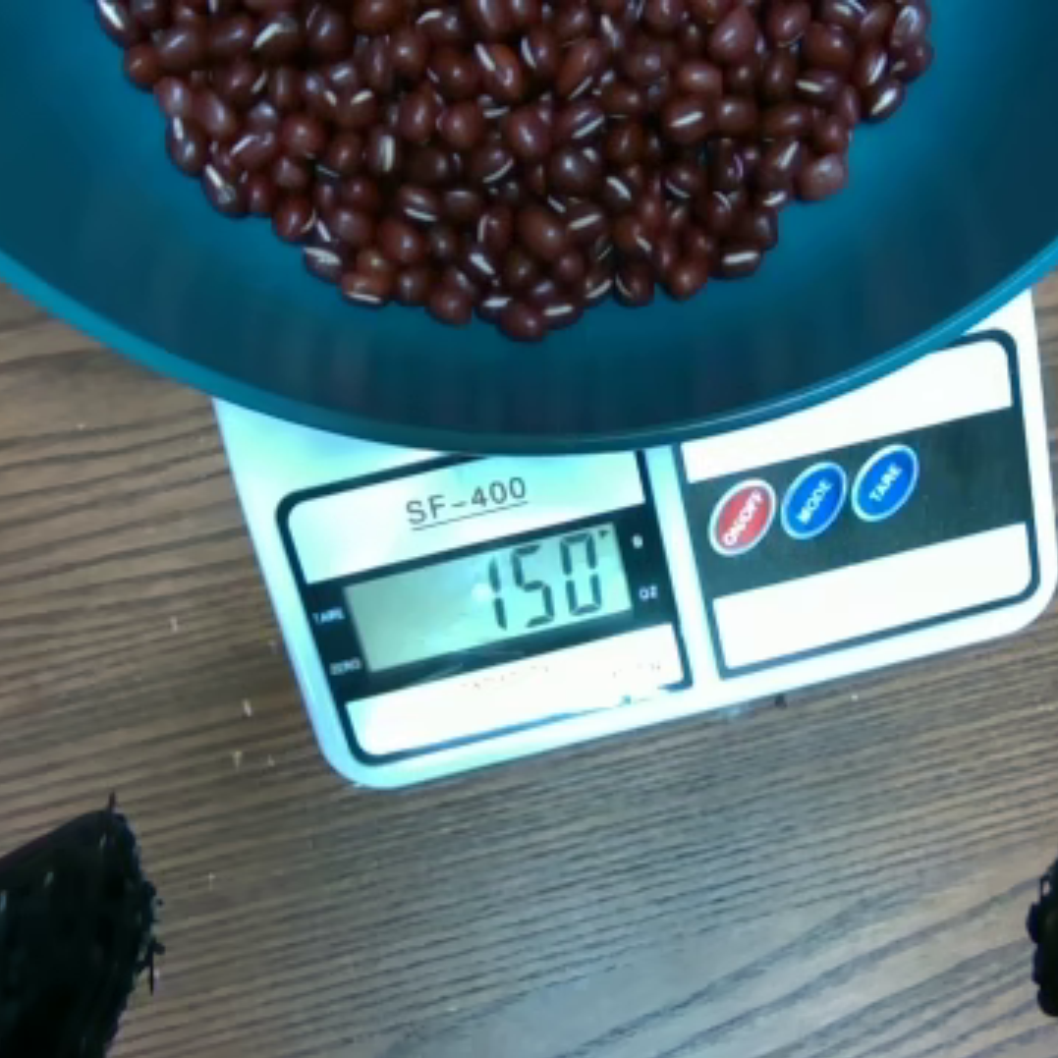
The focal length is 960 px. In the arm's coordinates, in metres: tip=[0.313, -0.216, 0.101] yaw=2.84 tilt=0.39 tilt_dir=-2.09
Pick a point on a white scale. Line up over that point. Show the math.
White scale: at (537, 602)
Spot straight below the gripper: (570, 667)
Offset right in the picture ≈ -0.007 m
Offset up in the picture ≈ 0.012 m
Picture right, in the arm's axes = (cos(yaw), sin(yaw)) = (cos(2.84), sin(2.84)) = (-0.955, 0.297)
Picture up, in the arm's axes = (-sin(yaw), cos(yaw)) = (-0.297, -0.955)
Move = offset right × picture right + offset up × picture up = -0.007 × (-0.955, 0.297) + 0.012 × (-0.297, -0.955) = (0.003, -0.014) m
New position = tip + move = (0.313, -0.216) + (0.003, -0.014) = (0.316, -0.230) m
Length of the move = √(0.003² + (-0.014)²) = 0.014 m
Lined up before moving (within 0.02 m)? 0.014 < 0.02, so yes
